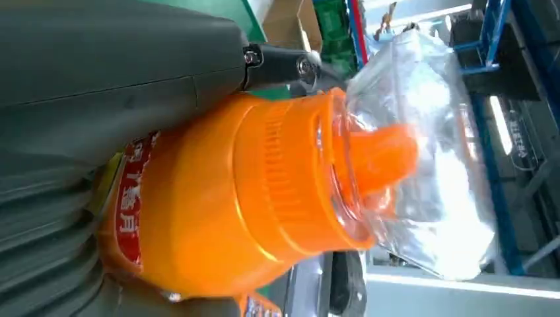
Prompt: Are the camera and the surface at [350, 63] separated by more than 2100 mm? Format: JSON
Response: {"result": true}

